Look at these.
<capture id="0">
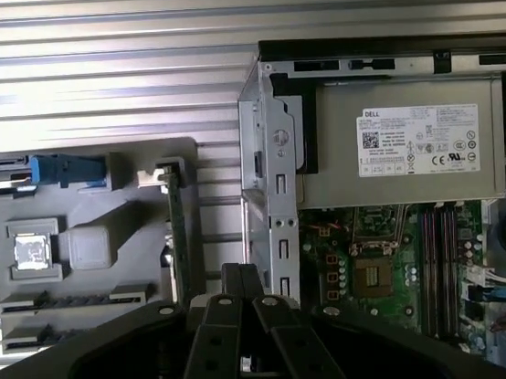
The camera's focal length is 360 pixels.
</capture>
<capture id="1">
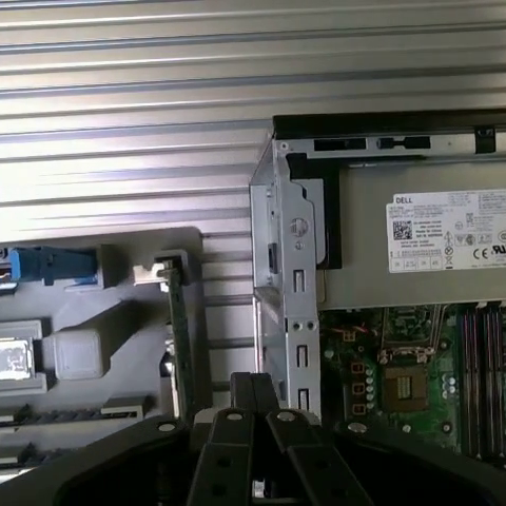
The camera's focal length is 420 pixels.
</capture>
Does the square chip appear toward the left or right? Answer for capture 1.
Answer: Right.
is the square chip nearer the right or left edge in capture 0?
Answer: Right.
